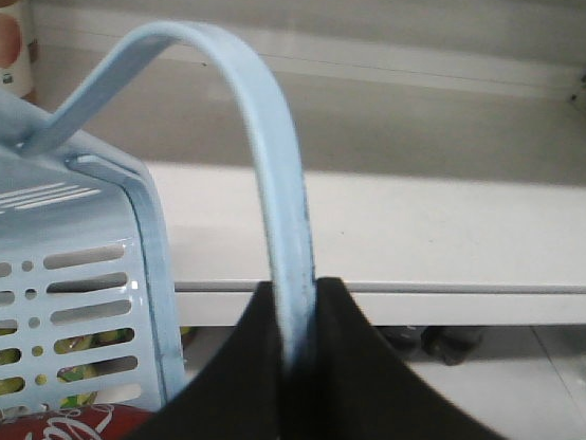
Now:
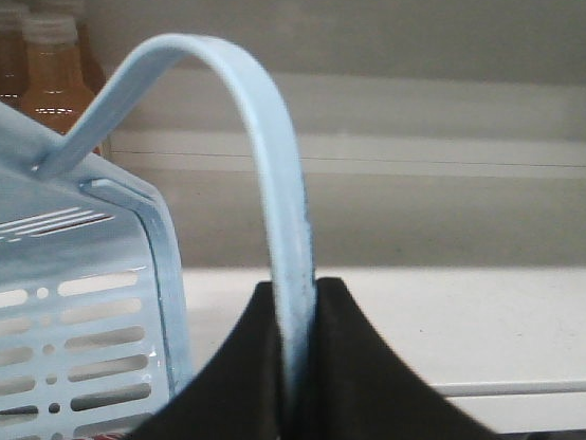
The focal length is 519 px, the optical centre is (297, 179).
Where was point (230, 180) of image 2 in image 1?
[165, 70]
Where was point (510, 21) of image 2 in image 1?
out of view
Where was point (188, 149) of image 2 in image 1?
[121, 32]
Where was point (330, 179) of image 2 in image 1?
hidden
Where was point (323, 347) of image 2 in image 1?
on the gripper
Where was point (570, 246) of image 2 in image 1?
[490, 161]
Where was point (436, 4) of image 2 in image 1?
out of view
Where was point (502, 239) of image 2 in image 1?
[430, 150]
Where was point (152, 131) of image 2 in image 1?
[80, 8]
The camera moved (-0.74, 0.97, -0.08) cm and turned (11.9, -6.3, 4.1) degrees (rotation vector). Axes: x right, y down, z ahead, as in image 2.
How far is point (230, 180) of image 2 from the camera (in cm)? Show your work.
In image 1: (165, 70)
Lens distortion: small
With the camera's turn undone = (165, 70) rotated by (-11.9, 6.3, -4.1) degrees = (223, 188)
Disparity in y = 188 - 180 = 8 px, too small to triangulate
Depth by eye: about 61.7 cm
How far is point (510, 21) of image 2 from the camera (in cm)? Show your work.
In image 1: out of view, so can't triangulate
Depth by eye: about 60.5 cm
